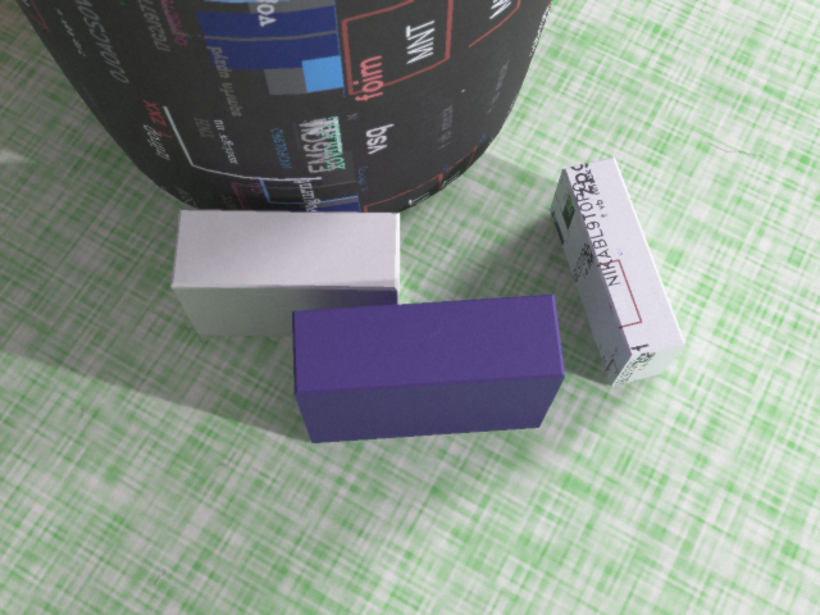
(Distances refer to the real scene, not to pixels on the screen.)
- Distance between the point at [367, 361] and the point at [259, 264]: 4.7 cm
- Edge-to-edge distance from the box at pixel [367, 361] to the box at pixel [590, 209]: 2.2 cm
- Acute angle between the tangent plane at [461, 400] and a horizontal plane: 90 degrees
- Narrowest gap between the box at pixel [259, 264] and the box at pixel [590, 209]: 5.4 cm
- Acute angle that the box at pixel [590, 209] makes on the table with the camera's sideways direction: 75 degrees
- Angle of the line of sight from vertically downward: 21 degrees
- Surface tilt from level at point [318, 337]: 0 degrees
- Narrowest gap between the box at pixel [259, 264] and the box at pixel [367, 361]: 0.9 cm
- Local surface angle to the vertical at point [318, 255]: 90 degrees
